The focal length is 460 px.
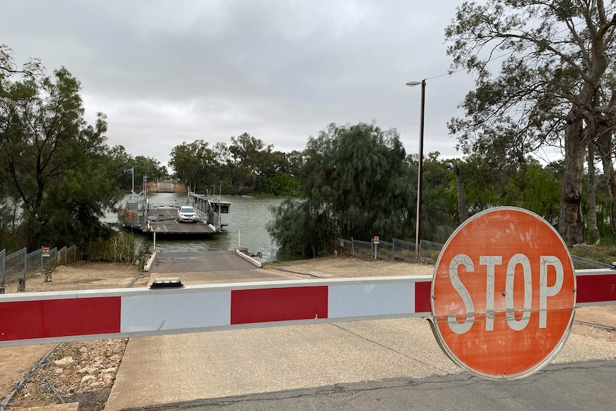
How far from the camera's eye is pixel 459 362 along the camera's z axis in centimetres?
266

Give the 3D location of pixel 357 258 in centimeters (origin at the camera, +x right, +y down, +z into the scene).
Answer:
(264, 281, 2441)

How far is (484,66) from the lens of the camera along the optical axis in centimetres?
2180

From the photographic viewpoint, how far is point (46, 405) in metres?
3.52

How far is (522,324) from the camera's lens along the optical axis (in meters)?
2.79

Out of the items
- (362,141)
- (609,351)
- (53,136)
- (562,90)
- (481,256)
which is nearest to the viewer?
(481,256)

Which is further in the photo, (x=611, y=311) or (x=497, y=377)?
(x=611, y=311)

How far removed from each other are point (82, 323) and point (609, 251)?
66.5 ft

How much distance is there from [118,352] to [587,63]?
25.4 meters

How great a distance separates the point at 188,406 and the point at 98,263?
25090 mm

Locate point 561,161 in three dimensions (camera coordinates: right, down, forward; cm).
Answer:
(1556, -272, 2822)

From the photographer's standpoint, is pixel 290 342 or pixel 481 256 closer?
pixel 481 256

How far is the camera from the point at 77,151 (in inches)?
991

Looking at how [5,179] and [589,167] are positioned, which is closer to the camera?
[5,179]

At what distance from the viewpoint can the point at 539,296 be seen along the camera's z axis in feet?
9.27

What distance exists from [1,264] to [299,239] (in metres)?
20.9

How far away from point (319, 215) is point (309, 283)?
28513 millimetres

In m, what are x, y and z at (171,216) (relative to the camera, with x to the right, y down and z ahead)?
(-18.16, 1.43, 61.28)

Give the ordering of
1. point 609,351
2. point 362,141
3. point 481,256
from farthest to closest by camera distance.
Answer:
point 362,141 > point 609,351 > point 481,256

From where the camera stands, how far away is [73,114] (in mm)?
24500

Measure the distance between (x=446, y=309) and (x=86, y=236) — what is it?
28.3 m

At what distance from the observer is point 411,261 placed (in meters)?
20.2

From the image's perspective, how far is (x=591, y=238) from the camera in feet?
94.0
